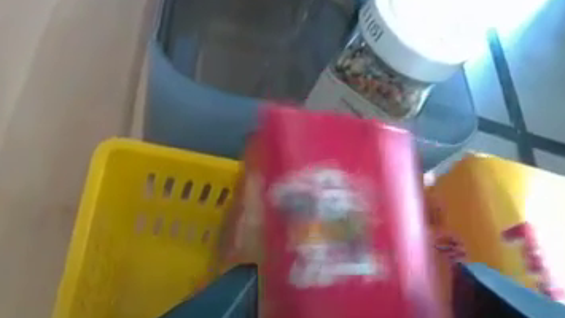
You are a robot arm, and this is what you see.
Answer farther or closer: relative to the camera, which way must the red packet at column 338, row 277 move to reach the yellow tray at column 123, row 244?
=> farther
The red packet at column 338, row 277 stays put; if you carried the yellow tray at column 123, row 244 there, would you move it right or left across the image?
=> right
